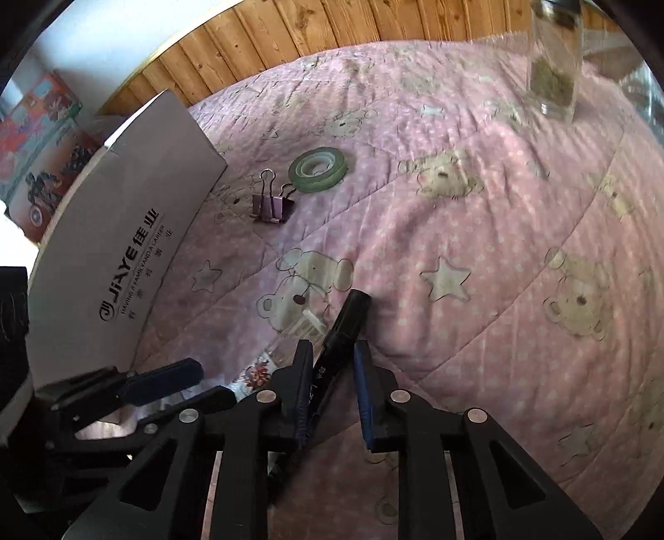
How far off is point x=231, y=378 from whoever took this picture? Roughly is fine.
Answer:
approx. 14 cm
Depth to point x=174, y=277, please. Roughly is fine.
Answer:
approx. 20 cm
What's the distance between point x=192, y=305 and point x=347, y=460? Roughly is fine.
Answer:
approx. 15 cm
